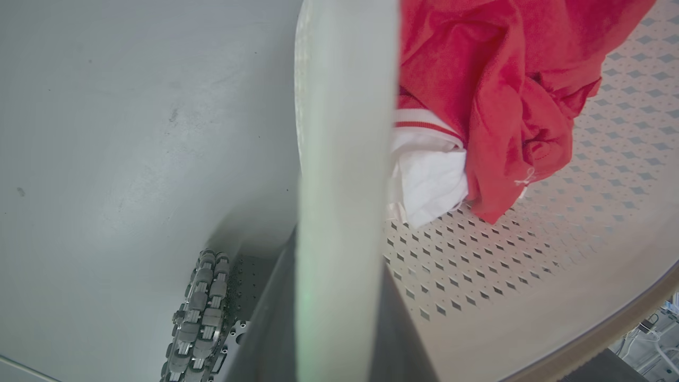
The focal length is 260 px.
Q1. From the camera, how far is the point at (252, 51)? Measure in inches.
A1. 15.1 inches

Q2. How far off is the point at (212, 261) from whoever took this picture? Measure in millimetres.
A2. 436 millimetres

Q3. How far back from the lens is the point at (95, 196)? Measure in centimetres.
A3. 39.7 centimetres

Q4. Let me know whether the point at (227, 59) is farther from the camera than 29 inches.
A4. no

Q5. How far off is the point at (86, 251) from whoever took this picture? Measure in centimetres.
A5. 42.4 centimetres

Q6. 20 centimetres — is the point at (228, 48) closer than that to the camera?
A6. no

